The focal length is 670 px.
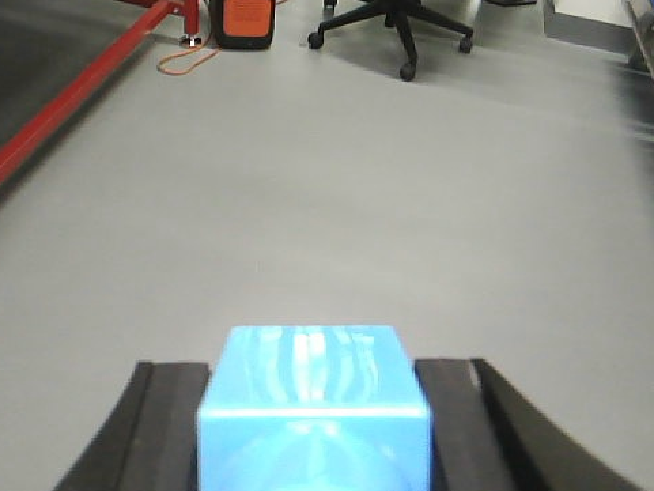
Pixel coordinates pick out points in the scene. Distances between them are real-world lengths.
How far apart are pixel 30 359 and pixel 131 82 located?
111.1 centimetres

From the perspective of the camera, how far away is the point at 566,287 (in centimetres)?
176.3

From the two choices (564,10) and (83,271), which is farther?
(564,10)

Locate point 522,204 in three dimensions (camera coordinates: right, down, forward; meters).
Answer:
(0.566, -0.119, 1.992)

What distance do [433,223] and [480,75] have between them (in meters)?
0.93

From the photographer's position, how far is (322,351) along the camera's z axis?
0.353 feet

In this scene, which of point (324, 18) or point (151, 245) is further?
point (324, 18)

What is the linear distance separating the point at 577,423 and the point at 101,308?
1049mm

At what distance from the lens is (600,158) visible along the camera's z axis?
7.339ft

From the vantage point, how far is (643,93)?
8.608ft

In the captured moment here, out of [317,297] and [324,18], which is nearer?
[317,297]

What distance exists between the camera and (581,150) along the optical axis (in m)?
2.26

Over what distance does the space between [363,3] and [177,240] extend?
1623mm

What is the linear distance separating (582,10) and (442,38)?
57.9 cm

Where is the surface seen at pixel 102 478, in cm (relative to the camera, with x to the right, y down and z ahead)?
(-2.9, 3.0, 8.9)

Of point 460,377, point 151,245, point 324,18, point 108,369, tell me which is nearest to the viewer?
point 460,377

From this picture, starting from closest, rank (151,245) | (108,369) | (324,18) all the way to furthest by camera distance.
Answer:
(108,369) → (151,245) → (324,18)

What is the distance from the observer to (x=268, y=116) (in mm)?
2144

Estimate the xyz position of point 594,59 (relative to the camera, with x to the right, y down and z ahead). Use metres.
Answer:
(1.078, -0.754, 2.778)

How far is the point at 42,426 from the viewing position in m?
1.27

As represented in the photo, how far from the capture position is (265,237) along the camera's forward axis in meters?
1.73

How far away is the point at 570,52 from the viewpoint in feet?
9.19

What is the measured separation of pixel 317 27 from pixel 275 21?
16.8cm
